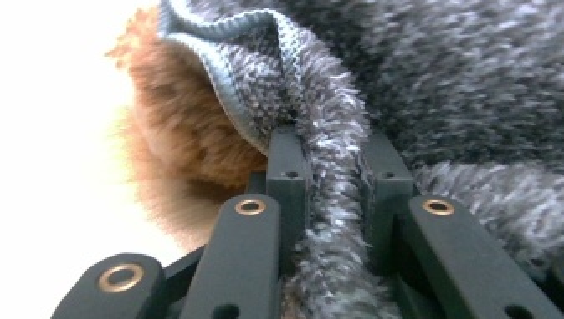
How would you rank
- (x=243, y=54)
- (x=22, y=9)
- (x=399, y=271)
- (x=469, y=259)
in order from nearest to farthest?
(x=469, y=259), (x=399, y=271), (x=243, y=54), (x=22, y=9)

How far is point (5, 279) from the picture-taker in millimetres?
134

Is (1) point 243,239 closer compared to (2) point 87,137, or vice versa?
(1) point 243,239

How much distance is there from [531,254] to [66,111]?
0.187 meters

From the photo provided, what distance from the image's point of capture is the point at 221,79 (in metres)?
0.104

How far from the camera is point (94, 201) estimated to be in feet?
0.509

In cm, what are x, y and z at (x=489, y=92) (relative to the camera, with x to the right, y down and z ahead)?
(5.1, -1.6, 8.6)

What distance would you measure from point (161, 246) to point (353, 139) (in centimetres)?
9.8

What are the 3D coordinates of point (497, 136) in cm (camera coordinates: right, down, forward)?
(5.5, -0.6, 8.9)

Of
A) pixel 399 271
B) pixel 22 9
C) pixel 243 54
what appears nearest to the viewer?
pixel 399 271

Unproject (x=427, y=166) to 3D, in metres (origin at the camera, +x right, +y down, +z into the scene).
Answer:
(0.041, 0.002, 0.099)

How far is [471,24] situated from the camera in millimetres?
86

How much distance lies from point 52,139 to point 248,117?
0.349 ft

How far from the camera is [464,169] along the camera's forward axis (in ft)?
0.302

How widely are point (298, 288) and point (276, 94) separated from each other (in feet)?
0.177

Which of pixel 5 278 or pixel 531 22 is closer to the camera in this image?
pixel 531 22

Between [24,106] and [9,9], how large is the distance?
0.209 ft

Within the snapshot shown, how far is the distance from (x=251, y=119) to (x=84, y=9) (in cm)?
15.7

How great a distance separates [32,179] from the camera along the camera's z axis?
154 mm

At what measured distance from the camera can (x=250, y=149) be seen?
136 mm

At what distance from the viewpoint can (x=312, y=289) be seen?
0.079 metres

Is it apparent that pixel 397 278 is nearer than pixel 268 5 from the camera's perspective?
Yes

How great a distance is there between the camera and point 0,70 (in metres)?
0.175
